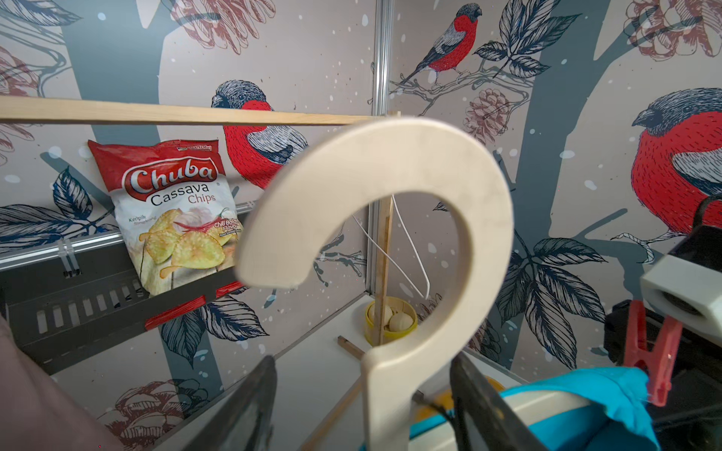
### Left or right of the gripper: the red clothespin @ (658, 360)? Tell me briefly.
Looks like right.

